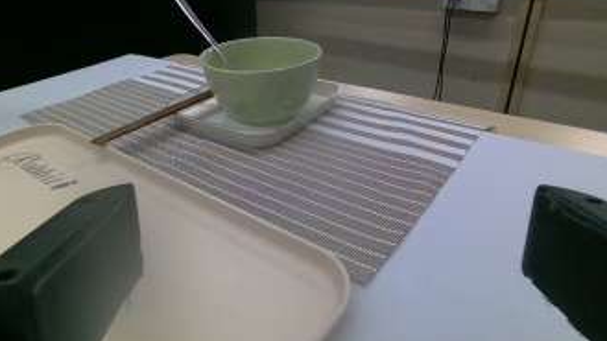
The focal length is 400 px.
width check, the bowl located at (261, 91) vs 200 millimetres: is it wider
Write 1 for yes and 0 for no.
0

